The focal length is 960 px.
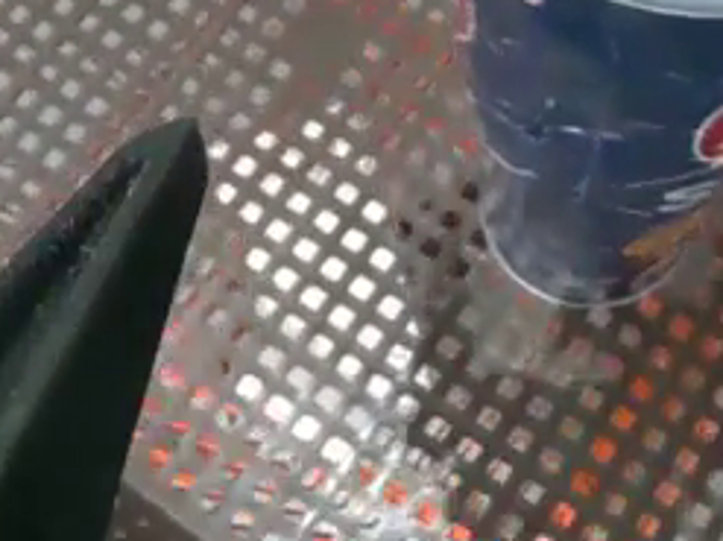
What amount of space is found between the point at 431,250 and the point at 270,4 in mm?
100

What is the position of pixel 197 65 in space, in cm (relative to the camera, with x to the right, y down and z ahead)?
(-5.3, -6.9, 33.3)

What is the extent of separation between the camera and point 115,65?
13.32 inches

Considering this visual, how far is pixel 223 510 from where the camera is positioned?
308 mm

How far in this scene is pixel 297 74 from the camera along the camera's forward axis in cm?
32.6

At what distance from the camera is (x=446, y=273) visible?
0.306 m

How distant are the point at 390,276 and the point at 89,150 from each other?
4.29 inches

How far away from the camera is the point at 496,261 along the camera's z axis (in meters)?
0.301

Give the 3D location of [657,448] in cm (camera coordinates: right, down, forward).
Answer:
(8.9, 5.3, 28.5)

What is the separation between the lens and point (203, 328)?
31.8 centimetres

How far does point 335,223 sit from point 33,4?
13.2 cm

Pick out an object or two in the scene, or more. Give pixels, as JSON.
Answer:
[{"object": "can", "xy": [662, 54]}]

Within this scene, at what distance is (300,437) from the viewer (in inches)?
12.13

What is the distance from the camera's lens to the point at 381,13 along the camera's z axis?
12.62 inches

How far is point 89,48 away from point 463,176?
13.6cm
